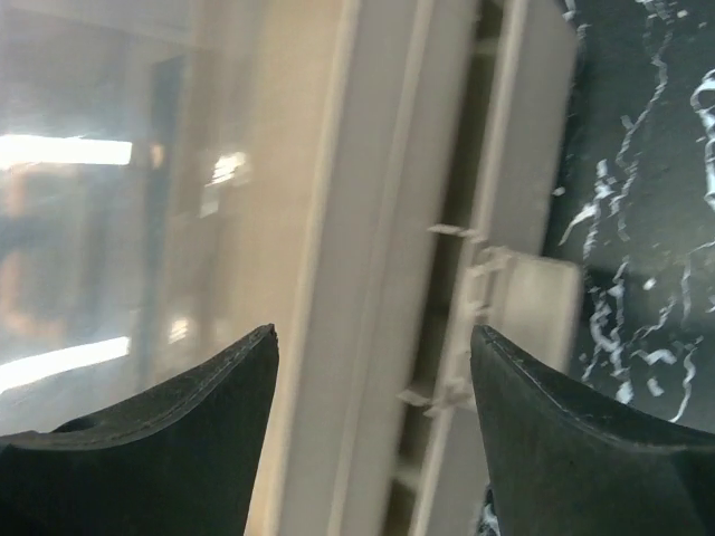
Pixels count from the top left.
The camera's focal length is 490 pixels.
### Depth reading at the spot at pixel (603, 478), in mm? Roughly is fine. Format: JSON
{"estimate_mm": 60}

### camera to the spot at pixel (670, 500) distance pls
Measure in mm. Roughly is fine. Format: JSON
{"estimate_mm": 50}

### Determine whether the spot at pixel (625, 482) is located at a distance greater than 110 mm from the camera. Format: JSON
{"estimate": false}

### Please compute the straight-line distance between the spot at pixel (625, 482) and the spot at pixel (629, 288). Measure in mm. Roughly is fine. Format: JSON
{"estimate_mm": 307}

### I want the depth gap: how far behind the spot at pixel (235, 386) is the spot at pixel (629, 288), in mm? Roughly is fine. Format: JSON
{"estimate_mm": 214}

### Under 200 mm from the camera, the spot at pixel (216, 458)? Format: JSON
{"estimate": true}

